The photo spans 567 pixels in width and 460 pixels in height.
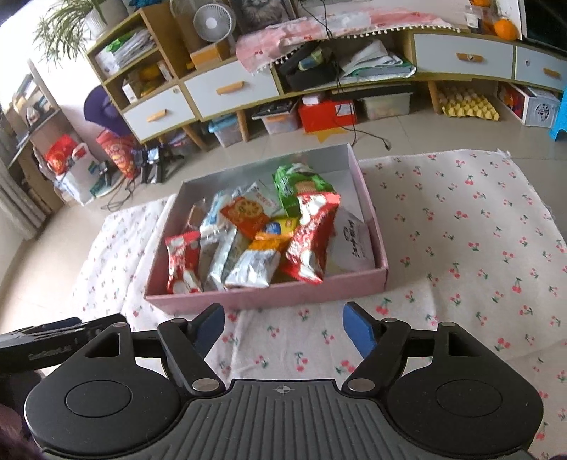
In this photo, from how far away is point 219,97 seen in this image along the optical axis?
0.95 metres

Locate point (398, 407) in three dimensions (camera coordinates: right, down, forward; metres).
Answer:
(0.025, 0.036, 0.047)

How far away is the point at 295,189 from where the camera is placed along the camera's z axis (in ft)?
0.87

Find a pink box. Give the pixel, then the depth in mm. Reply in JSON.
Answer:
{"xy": [269, 295], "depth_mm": 238}

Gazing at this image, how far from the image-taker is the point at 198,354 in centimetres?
7.1

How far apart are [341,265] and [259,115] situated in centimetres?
97.3

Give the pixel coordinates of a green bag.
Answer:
(301, 186)

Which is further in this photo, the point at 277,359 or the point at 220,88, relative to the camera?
the point at 220,88

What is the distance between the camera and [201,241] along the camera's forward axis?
0.948 feet

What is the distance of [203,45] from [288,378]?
120.4 cm

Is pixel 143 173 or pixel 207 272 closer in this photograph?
pixel 207 272

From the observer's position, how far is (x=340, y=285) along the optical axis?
0.22m

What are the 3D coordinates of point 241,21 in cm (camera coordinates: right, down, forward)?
(-18.9, -97.8, 84.5)

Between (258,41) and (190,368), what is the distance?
1.06 m

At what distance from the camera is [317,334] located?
23.4cm

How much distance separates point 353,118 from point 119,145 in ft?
4.02

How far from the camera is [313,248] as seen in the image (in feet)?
0.71

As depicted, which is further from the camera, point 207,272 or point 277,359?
point 207,272

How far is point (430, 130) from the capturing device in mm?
852
